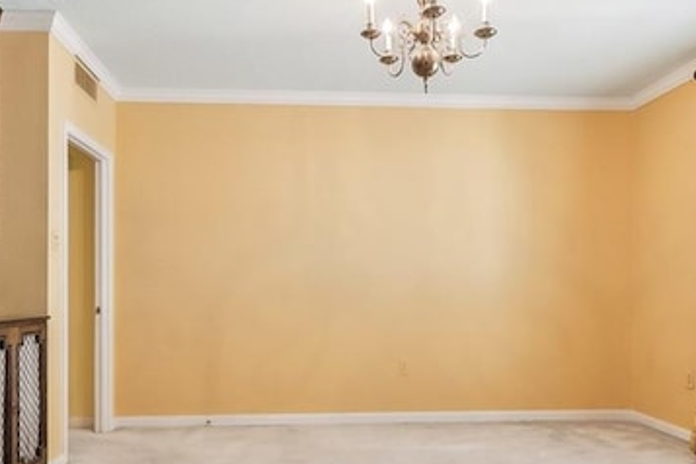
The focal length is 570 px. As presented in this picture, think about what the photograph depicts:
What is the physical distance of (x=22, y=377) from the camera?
9.42 feet

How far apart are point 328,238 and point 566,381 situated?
7.76ft

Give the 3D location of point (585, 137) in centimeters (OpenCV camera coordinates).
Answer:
(201, -78, 509)

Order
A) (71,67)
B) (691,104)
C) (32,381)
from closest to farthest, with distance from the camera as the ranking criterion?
(32,381), (71,67), (691,104)

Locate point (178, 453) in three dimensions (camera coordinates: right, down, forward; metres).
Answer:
(-1.17, 1.52, 3.70)

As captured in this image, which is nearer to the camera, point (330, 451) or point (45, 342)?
point (45, 342)

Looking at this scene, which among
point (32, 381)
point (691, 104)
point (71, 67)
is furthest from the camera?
point (691, 104)

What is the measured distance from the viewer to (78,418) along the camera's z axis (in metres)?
4.33

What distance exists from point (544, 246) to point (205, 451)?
3217 millimetres

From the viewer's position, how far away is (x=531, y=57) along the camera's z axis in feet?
13.6

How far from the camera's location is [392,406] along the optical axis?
465 cm

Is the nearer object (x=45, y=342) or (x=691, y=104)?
(x=45, y=342)

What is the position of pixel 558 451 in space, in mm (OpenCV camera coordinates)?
(1446, 1530, 3896)

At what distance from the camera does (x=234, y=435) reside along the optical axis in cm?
415

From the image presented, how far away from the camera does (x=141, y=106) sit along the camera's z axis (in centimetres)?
463

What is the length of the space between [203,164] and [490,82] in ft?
7.76

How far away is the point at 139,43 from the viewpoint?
3.76m

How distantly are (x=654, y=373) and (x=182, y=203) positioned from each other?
13.3 feet

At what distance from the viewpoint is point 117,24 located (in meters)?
3.47

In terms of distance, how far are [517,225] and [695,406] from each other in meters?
1.86

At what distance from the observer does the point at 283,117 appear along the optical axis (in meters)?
4.76

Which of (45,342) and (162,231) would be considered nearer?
(45,342)

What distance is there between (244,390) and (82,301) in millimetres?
1484
